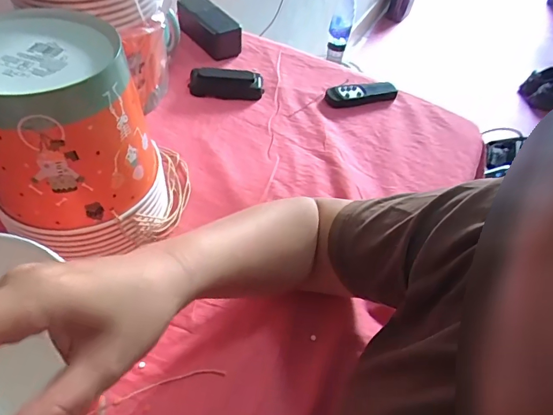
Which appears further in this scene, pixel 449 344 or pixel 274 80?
pixel 274 80

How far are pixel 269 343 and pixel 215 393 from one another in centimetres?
6.3

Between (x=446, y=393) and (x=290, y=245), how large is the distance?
0.154 metres

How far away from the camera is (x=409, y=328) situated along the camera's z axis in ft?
1.000

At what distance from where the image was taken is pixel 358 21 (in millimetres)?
2482

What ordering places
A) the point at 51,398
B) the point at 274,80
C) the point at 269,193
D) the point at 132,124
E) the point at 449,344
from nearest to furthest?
the point at 51,398, the point at 449,344, the point at 132,124, the point at 269,193, the point at 274,80

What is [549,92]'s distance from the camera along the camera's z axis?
230.9 cm

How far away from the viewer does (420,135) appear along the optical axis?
0.634m

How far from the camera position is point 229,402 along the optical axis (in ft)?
1.181

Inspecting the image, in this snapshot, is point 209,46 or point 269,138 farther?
point 209,46

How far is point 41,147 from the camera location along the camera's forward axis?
0.323 meters

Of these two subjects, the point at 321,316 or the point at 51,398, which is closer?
the point at 51,398

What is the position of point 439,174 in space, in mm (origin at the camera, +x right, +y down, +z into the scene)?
(219, -44, 577)

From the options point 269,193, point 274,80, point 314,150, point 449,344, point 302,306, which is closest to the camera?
point 449,344

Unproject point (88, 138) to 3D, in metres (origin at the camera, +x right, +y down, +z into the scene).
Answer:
(-0.147, -0.054, 0.336)

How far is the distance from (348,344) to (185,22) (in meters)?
0.572

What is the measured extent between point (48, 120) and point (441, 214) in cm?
28.9

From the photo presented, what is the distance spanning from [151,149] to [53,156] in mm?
105

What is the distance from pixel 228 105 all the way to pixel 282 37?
49.38 inches

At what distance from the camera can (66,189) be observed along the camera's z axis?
354mm

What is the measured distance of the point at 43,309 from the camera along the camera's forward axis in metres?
0.177

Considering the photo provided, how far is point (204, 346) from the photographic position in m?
0.385

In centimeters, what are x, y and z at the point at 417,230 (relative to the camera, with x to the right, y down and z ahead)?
(10.2, 1.7, 31.1)
